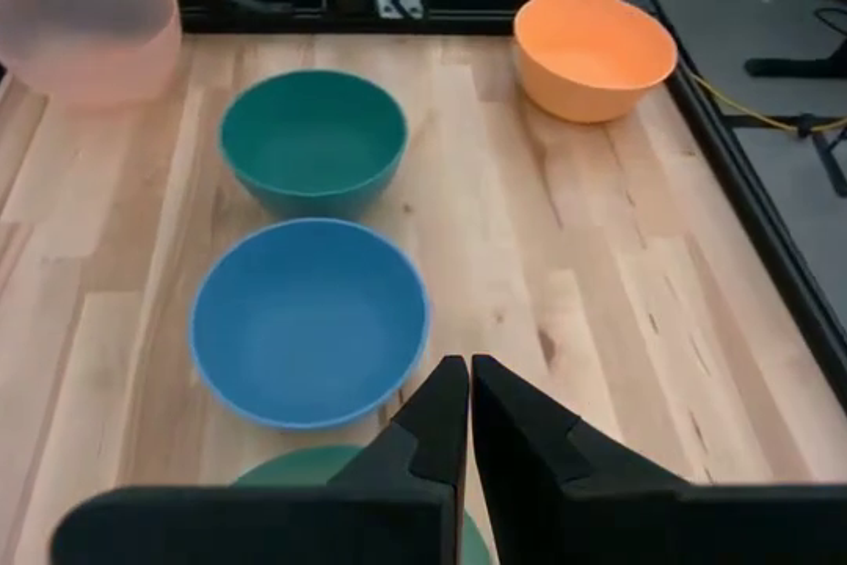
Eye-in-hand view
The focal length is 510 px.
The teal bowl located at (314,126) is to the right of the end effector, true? No
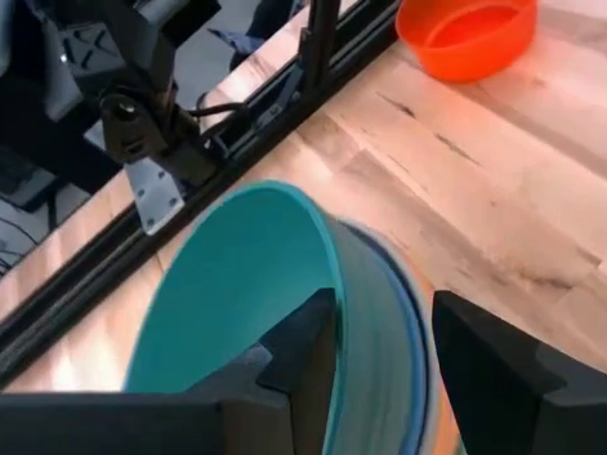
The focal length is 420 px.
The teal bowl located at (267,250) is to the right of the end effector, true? No
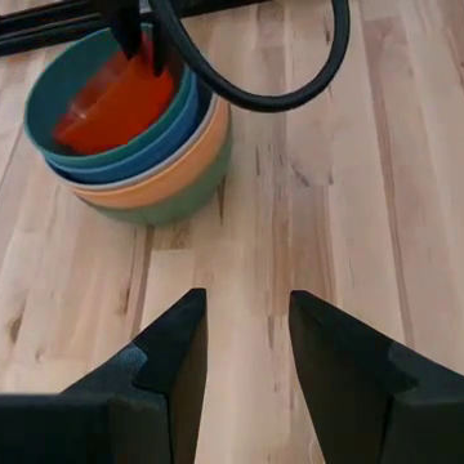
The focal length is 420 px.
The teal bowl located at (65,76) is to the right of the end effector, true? No
